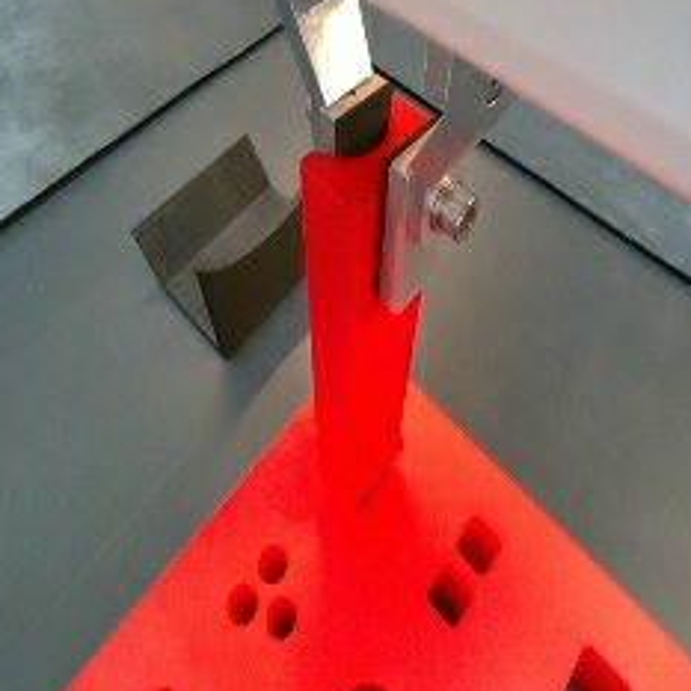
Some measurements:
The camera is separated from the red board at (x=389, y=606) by 22.2 centimeters.
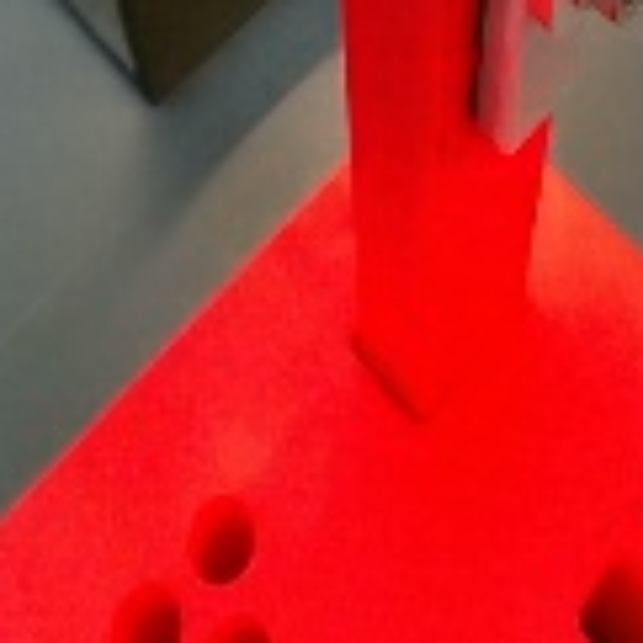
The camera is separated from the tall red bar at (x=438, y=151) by 14.8 centimeters.
